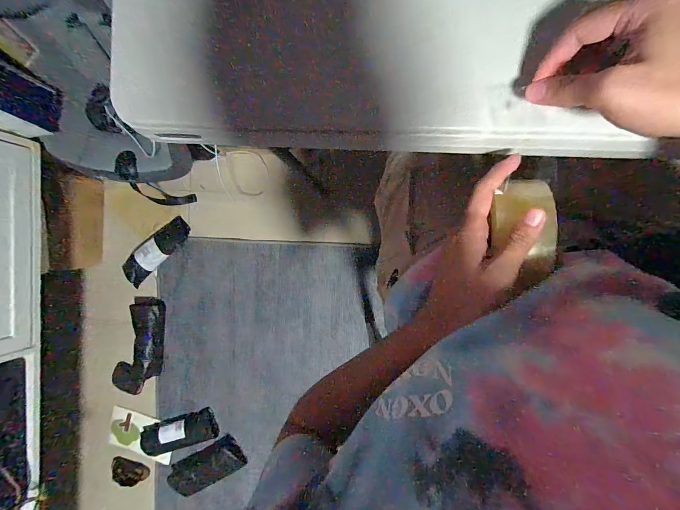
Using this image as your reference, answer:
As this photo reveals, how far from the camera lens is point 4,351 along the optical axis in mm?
790

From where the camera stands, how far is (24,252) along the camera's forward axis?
2.756 ft

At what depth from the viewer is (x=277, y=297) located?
1.102 metres

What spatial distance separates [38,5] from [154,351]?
107.9 centimetres

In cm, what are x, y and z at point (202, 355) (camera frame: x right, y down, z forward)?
(-50.4, 36.8, 113.1)

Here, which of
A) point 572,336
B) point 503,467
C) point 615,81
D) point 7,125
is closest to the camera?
point 503,467

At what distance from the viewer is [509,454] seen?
166 millimetres

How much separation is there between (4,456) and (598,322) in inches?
52.33

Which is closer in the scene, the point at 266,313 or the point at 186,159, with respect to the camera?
the point at 186,159

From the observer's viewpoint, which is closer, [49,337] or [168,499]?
[49,337]

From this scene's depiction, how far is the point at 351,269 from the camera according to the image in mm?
1050

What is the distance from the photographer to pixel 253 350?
112.3 centimetres

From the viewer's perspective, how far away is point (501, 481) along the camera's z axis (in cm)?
15.8

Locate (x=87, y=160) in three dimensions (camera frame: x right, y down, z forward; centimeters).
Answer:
(-82.7, -31.1, 101.4)

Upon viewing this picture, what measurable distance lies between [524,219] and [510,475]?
182 millimetres

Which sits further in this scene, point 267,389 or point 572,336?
point 267,389

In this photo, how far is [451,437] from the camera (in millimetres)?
182

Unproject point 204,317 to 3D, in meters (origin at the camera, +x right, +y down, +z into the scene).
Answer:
(-0.502, 0.230, 1.147)

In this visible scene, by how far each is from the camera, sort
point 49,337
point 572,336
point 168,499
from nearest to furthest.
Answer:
point 572,336 → point 49,337 → point 168,499

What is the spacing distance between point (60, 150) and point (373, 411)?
3.925 ft

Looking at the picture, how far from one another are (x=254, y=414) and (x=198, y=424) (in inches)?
8.72

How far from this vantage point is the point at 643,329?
22.2 cm
